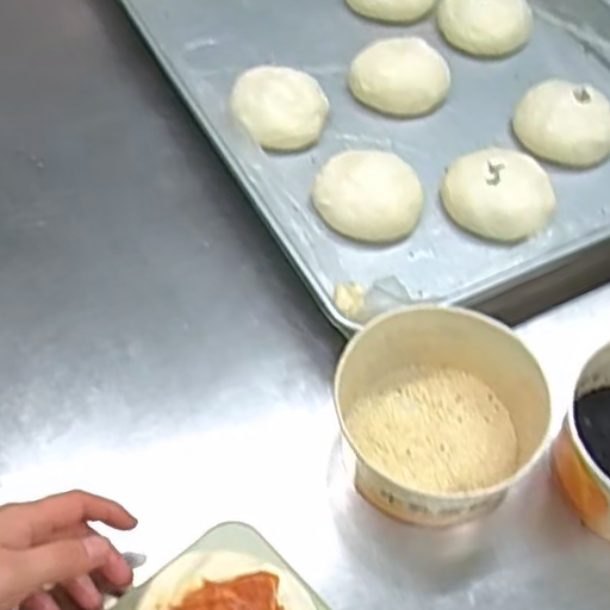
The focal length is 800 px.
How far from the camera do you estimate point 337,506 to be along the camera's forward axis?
518 millimetres

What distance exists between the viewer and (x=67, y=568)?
1.287 feet

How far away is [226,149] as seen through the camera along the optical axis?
0.67m

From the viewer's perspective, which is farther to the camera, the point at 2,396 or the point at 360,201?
the point at 360,201

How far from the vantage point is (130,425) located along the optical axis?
1.790 ft

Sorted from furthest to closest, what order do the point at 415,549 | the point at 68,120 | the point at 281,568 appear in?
the point at 68,120, the point at 415,549, the point at 281,568

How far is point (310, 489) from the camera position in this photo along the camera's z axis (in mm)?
524

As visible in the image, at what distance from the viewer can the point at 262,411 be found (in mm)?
552

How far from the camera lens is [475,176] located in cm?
64.2

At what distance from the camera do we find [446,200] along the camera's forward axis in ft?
2.13

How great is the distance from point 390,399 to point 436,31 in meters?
0.43

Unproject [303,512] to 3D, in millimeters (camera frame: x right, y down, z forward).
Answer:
(-1, 136, 516)

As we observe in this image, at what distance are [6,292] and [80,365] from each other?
3.87 inches

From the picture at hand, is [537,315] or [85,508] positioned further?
[537,315]

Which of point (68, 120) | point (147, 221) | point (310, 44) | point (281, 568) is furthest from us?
point (310, 44)

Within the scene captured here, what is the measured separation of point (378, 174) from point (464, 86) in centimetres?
18.3

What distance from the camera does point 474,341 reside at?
0.53 metres

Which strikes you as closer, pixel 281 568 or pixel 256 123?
pixel 281 568

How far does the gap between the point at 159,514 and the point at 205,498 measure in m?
0.03

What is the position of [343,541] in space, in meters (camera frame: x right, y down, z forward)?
(0.025, 0.152, 0.506)

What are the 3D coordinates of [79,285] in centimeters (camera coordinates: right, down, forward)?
(-17.2, -1.5, 61.2)

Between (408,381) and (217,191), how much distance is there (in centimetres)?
23.9

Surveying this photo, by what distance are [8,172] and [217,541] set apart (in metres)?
0.40
